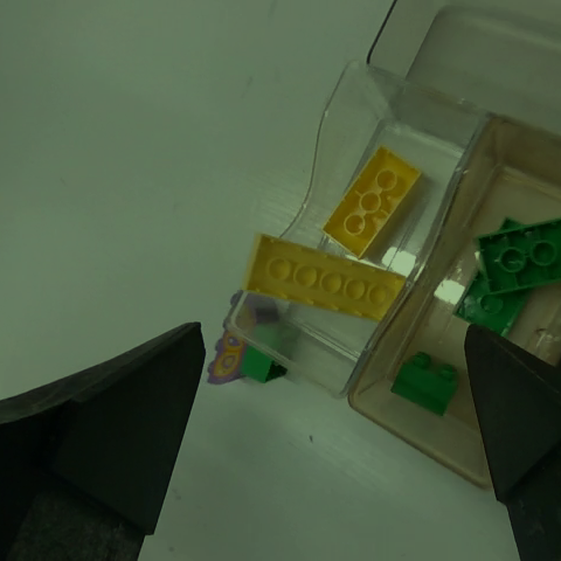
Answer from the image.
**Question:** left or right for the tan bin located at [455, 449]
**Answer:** Right

